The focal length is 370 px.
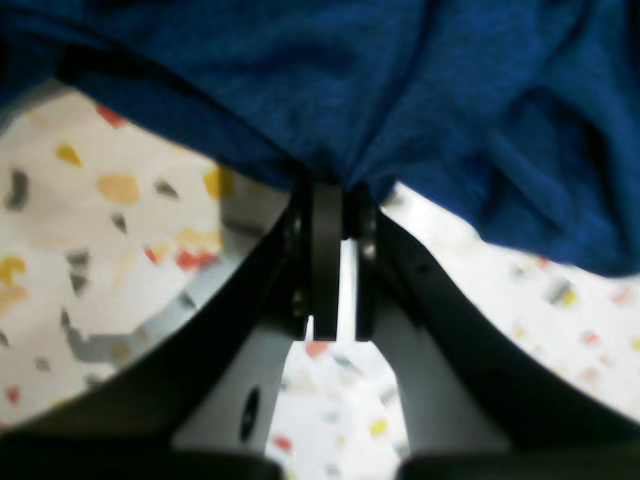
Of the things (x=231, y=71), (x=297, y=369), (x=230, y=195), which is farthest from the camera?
(x=297, y=369)

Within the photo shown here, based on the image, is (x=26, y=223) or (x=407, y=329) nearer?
(x=407, y=329)

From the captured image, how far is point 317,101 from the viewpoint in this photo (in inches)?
4.63

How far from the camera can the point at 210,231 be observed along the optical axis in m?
0.140

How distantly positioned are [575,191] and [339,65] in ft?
0.319

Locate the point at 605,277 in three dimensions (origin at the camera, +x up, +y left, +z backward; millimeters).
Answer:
(-17, -131, -161)

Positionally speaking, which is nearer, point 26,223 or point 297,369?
point 26,223

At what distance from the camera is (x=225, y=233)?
14.0cm

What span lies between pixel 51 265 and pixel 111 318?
29mm

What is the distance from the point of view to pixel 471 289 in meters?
0.157

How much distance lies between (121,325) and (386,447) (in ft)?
0.458

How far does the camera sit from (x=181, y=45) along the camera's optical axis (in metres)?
0.112

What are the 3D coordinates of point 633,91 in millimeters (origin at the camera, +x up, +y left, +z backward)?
(52, -110, -122)

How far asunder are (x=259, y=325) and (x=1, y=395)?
6.13 inches

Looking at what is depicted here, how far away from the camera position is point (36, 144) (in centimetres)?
12.5

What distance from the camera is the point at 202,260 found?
0.143m

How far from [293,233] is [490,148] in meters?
0.079

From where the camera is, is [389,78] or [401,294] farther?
[389,78]

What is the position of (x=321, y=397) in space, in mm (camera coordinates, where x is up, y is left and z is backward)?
(-74, -1, -171)

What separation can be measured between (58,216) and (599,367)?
253mm

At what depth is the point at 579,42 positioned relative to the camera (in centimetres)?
11.6

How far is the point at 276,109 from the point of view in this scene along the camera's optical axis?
11.7 centimetres

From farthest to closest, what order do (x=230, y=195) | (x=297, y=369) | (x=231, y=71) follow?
(x=297, y=369)
(x=230, y=195)
(x=231, y=71)
